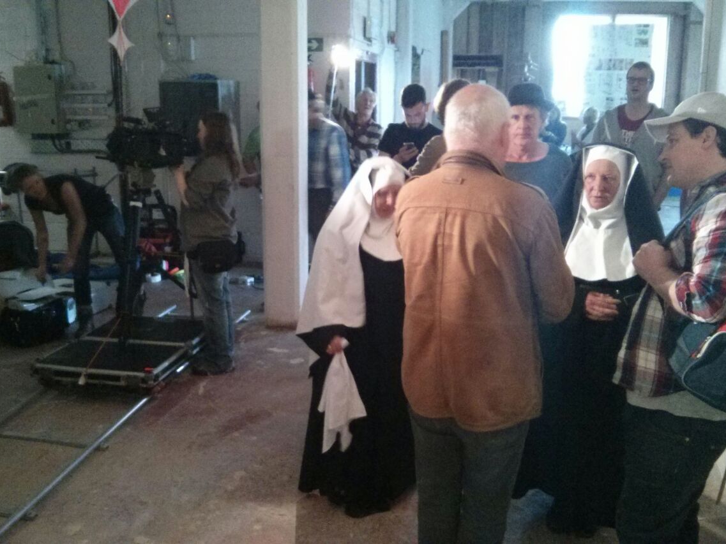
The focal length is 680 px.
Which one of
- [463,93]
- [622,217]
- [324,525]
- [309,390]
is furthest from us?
[309,390]

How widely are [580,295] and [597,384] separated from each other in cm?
36

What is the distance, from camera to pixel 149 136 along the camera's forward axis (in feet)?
12.5

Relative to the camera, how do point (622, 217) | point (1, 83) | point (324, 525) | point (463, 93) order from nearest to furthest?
point (463, 93) < point (622, 217) < point (324, 525) < point (1, 83)

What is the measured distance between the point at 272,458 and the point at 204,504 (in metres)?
0.45

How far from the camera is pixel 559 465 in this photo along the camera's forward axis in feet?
8.21

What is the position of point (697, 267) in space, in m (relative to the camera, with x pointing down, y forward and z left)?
(-0.01, 1.63, -0.79)

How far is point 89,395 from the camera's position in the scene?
150 inches

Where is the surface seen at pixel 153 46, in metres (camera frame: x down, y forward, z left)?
(-2.25, 6.72, 2.09)

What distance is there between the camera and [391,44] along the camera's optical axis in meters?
8.19

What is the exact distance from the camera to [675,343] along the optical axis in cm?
183

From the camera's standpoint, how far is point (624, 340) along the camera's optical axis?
1.95m

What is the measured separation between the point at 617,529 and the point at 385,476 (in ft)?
3.14

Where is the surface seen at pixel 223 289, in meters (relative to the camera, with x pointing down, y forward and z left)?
(0.10, 4.04, 0.83)

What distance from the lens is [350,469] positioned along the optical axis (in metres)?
2.62

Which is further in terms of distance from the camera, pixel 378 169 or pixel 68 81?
pixel 68 81

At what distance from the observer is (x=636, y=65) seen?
4.23m

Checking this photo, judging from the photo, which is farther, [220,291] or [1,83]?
[1,83]

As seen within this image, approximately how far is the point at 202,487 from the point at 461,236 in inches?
70.9

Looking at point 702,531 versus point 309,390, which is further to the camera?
point 309,390

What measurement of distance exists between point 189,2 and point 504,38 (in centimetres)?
756

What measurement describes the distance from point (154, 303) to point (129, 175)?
6.38 ft

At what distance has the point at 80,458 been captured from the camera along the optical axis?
3.03 meters
